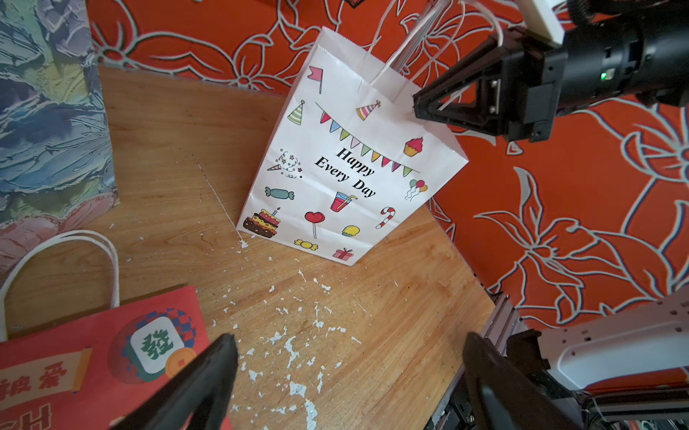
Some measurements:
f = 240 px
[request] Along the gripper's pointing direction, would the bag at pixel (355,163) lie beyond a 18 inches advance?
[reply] Nope.
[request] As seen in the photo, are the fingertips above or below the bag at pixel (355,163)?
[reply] Below.
